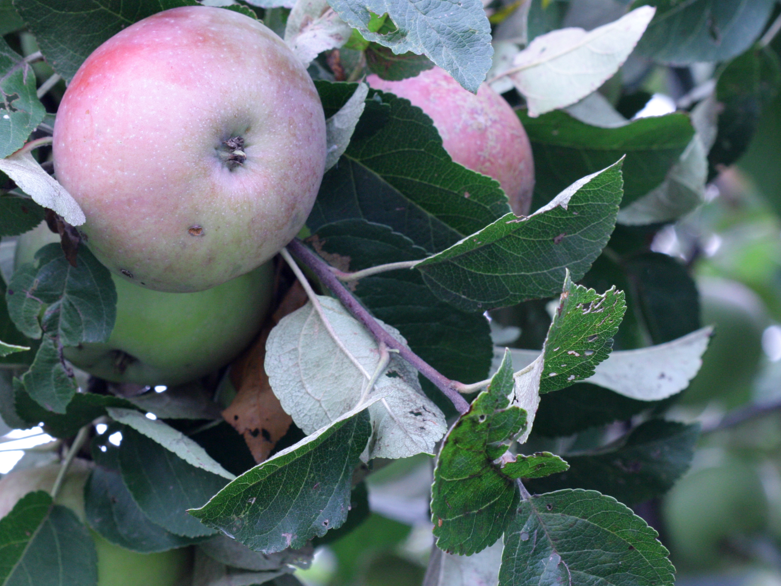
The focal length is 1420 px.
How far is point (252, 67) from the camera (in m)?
0.363
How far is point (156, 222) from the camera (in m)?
0.353
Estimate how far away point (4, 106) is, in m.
0.377
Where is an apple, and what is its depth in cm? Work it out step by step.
Location: (191, 148)
Endpoints: (153, 288), (227, 10)
Span in pixels = sqrt((227 - 153)**2 + (288 - 10)**2) = 288 px
Physical span ~ 7.3 cm
Depth = focal length * physical span / span in pixels = 1420 * 7.3 / 288 = 36.0 cm
